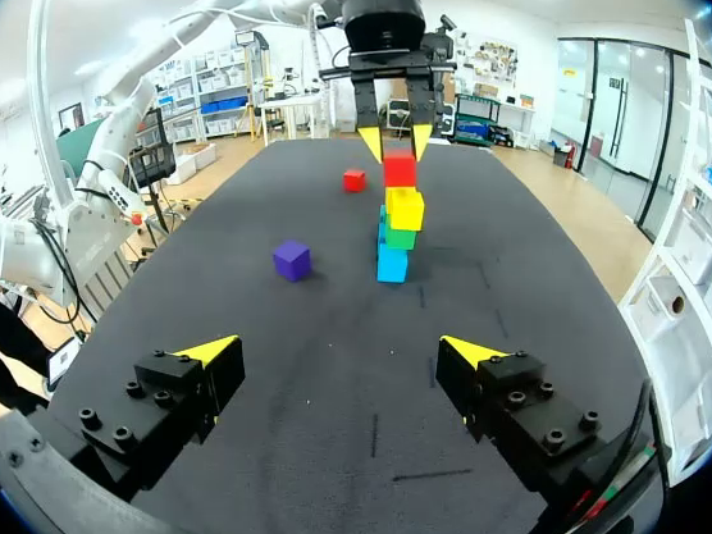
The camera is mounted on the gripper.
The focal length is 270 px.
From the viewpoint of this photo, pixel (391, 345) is 9.3 in away.
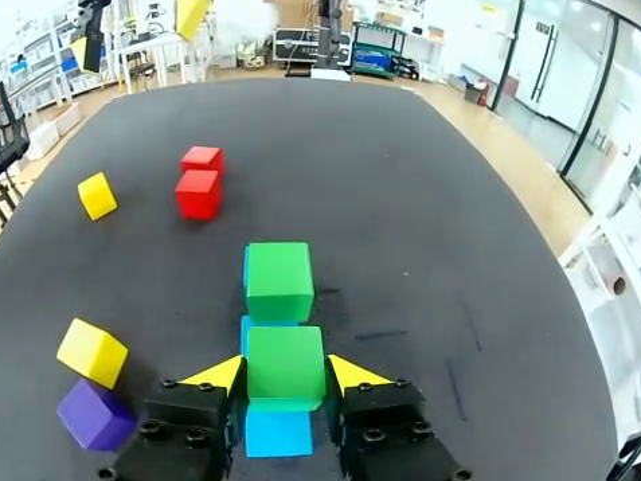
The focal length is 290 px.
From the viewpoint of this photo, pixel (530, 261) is 9.6 in away.
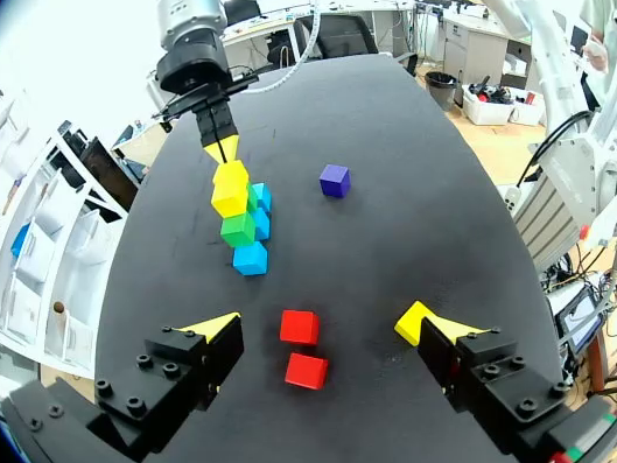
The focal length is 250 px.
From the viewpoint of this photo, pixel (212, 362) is 2.9 in away.
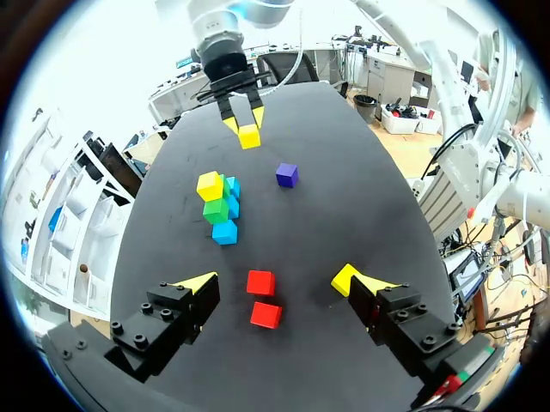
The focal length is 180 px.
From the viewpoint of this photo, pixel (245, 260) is 10.6 in away.
